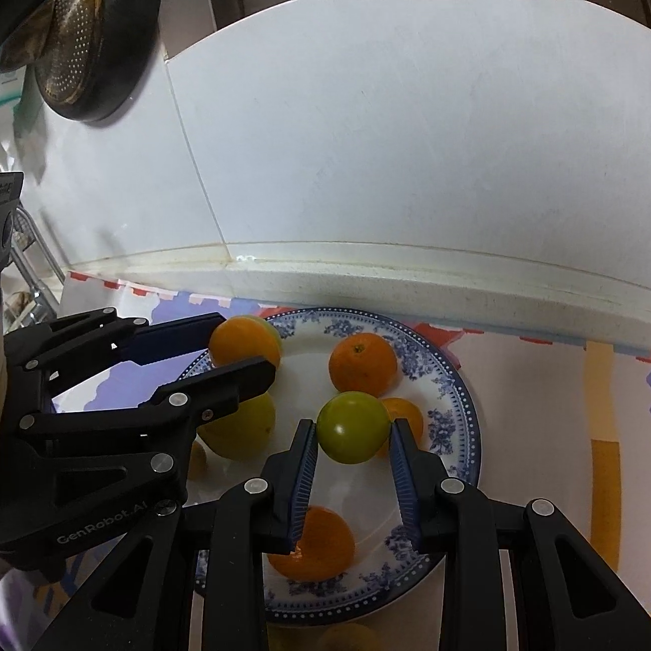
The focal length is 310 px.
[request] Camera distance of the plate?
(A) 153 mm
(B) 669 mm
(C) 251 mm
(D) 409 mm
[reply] (A)
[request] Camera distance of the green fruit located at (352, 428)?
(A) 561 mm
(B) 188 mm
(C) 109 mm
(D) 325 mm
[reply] (C)
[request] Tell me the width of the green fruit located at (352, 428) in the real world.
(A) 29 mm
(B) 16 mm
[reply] (A)
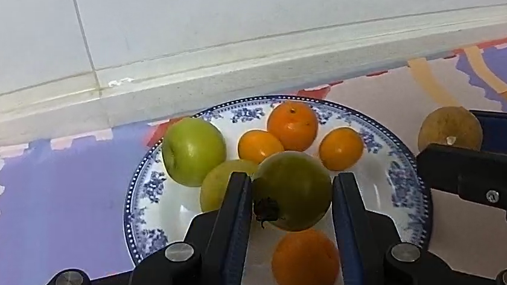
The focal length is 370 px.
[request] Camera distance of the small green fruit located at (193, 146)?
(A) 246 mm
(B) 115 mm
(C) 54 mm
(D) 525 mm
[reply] (A)
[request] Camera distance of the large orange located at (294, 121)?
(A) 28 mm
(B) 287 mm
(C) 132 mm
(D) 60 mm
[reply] (B)
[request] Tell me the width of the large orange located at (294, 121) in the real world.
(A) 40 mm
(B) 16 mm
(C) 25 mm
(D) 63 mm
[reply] (A)
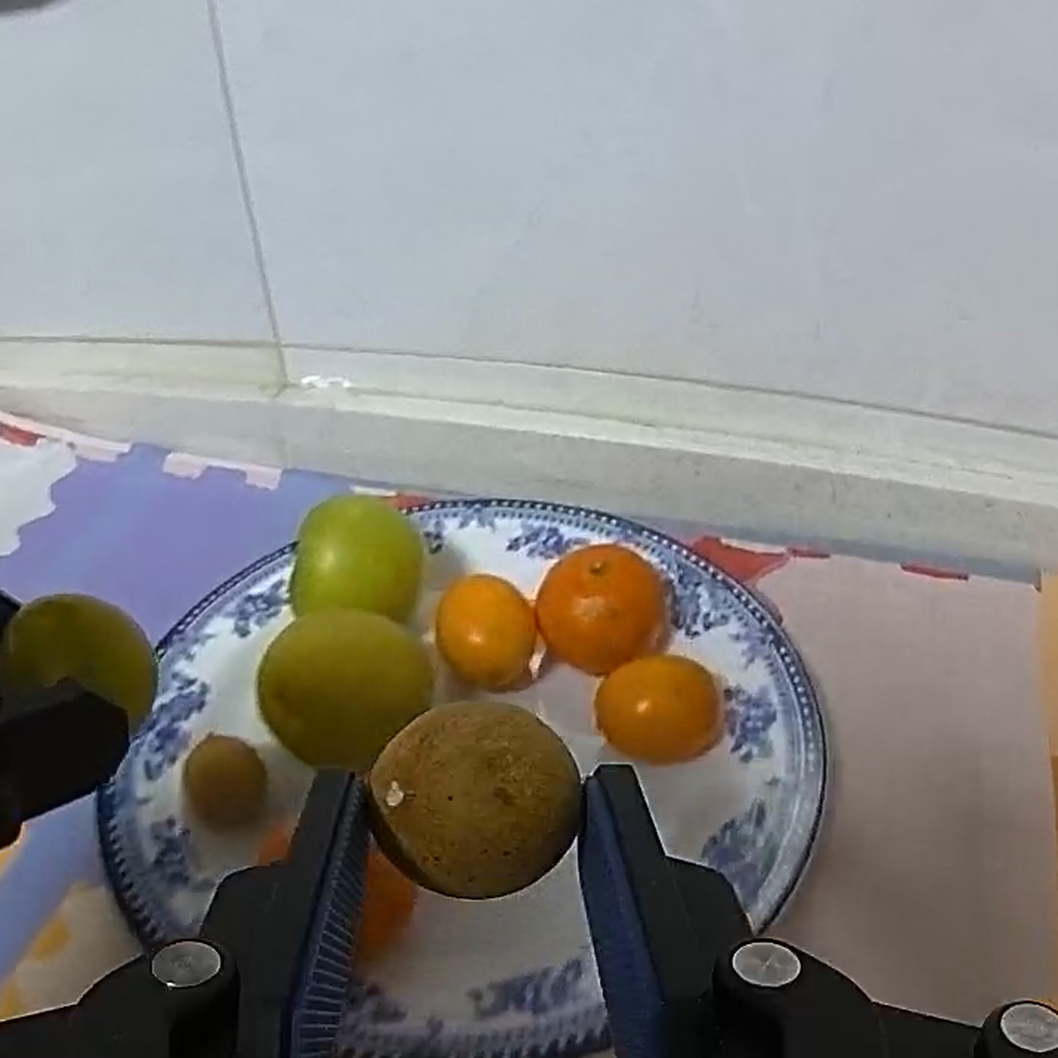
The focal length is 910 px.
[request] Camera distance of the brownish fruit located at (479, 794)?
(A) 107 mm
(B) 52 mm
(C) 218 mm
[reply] (A)
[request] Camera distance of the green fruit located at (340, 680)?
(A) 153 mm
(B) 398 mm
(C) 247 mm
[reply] (C)
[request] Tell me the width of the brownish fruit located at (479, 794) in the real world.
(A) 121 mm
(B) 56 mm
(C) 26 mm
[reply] (C)
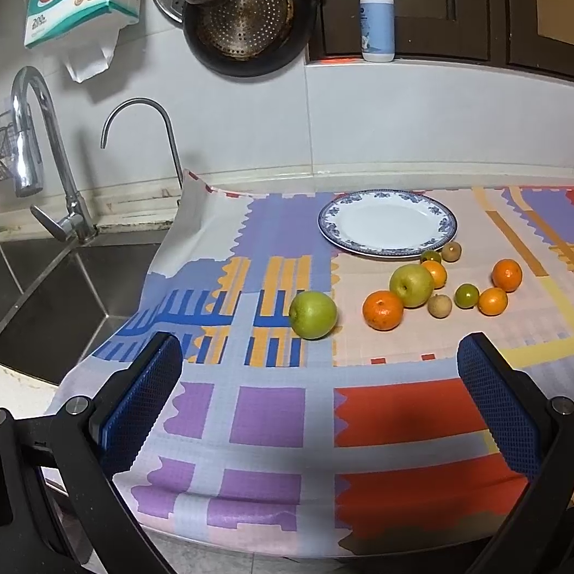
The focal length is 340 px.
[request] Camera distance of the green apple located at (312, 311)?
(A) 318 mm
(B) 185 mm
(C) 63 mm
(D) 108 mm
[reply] (A)
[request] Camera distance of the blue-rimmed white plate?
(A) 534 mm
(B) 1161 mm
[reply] (A)
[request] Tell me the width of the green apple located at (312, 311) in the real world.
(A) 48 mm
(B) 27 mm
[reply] (A)
